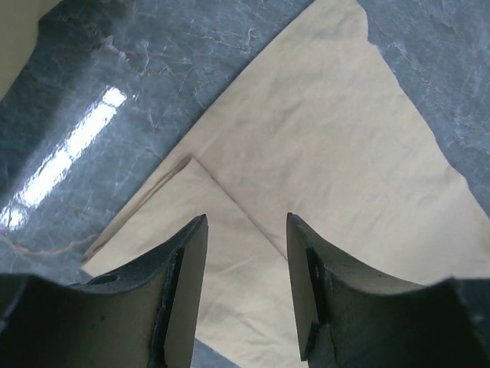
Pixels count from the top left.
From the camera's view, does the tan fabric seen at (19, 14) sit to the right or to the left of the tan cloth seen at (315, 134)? left
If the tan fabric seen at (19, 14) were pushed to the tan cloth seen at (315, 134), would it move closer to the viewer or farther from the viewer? farther
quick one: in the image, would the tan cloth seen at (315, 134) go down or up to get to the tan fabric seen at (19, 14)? up
